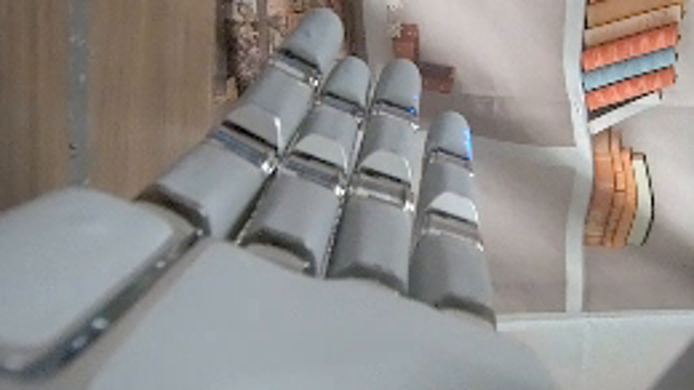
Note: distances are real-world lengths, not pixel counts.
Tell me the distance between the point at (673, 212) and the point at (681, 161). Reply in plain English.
About 5.1 cm, straight-line.

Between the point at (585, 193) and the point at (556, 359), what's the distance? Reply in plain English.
My estimate is 17.3 cm.

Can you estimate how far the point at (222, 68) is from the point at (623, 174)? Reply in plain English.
I'd say 40.5 cm.

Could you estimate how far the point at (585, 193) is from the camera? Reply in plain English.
I'd say 58.4 cm.

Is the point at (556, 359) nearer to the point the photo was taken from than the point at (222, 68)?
nope

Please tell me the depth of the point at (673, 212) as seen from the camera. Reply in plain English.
It's 59.2 cm away.

